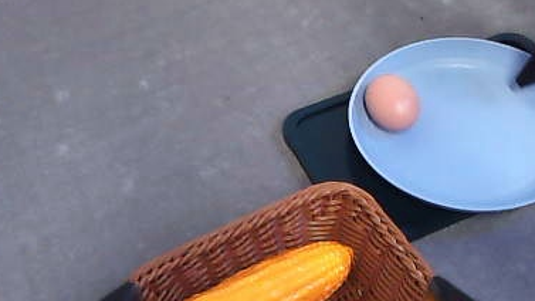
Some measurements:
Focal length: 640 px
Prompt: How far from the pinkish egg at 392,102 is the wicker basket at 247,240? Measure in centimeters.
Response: Approximately 19.0 centimeters.

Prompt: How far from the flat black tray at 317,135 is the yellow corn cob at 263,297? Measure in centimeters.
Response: Approximately 20.0 centimeters.

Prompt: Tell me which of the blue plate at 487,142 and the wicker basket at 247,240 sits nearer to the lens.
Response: Going with the wicker basket.

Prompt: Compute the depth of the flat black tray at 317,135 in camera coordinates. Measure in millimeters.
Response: Roughly 596 millimeters.

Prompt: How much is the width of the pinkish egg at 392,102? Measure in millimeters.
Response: Somewhere near 47 millimeters.

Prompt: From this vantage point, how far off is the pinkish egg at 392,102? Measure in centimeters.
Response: 57.0 centimeters.

